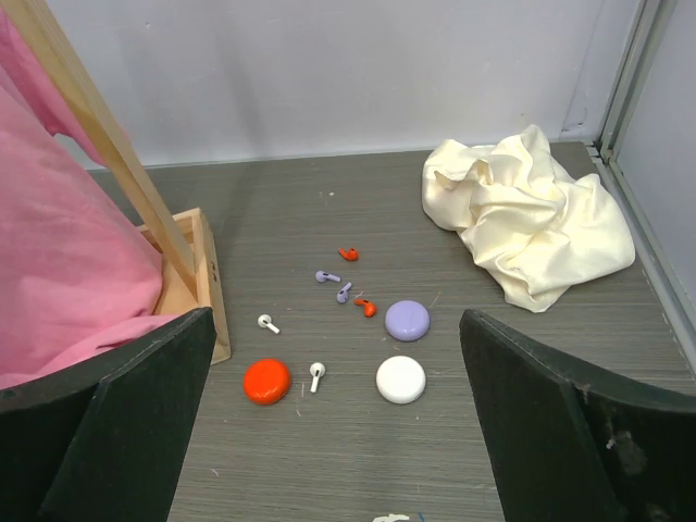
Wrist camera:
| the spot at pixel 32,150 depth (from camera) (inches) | 16.9 |
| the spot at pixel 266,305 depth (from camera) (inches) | 21.2 |
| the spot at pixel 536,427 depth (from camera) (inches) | 3.6 |
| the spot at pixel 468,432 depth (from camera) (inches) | 15.7 |
